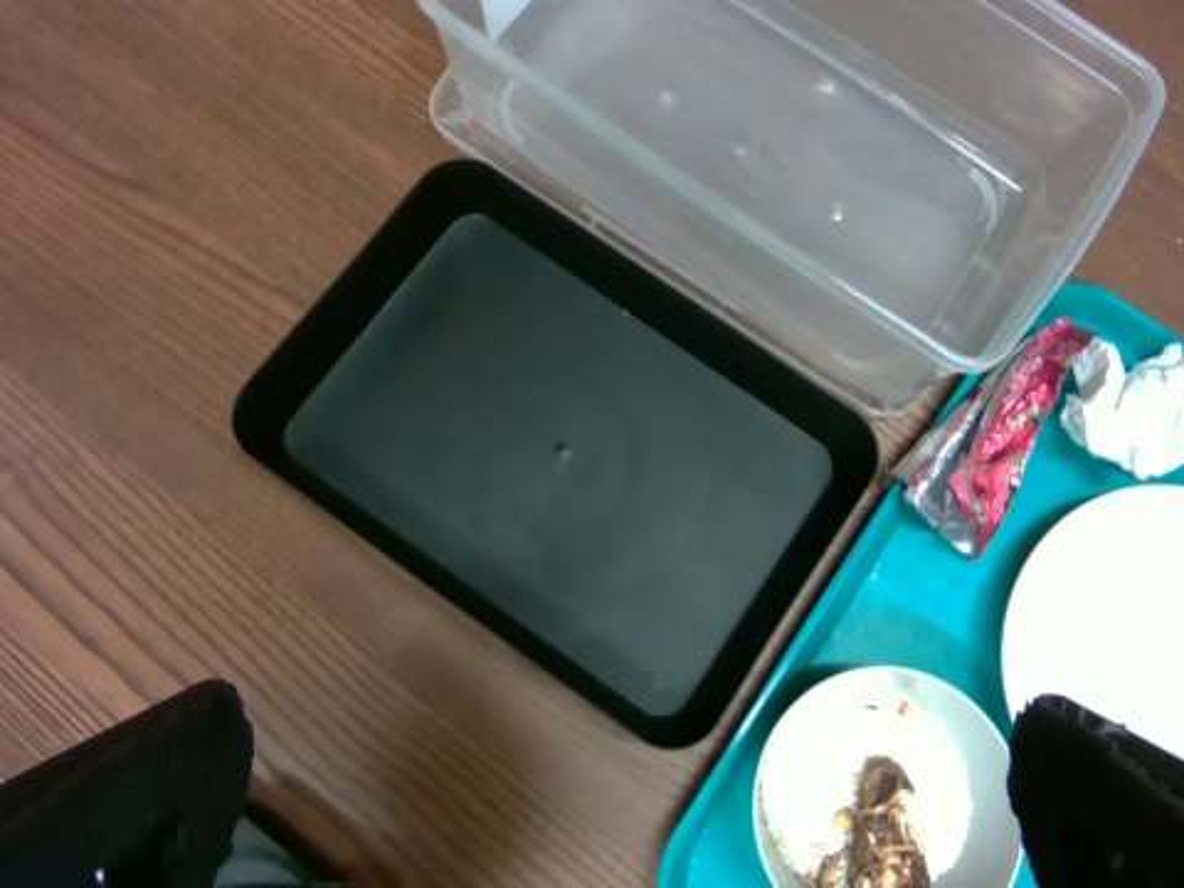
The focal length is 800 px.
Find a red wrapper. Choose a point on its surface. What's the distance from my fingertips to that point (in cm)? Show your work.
Where the fingertips would meet: at (625, 729), depth ≈ 9.5 cm
Red wrapper: at (963, 469), depth ≈ 39.9 cm
Ahead = object depth - fingertip depth = 39.9 - 9.5 = 30.4 cm
Right of the fingertips ≈ 16.5 cm
Down from the fingertips ≈ -2.2 cm
Distance = sqrt(ahead^2 + right^2 + down^2) = sqrt(30.4^2 + 16.5^2 + (-2.2)^2) = 34.7 cm
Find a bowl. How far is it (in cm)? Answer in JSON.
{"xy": [881, 711], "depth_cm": 38.4}
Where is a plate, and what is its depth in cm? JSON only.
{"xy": [1177, 620], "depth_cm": 40.9}
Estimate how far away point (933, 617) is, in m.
0.41
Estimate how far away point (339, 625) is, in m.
0.39
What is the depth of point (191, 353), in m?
0.41
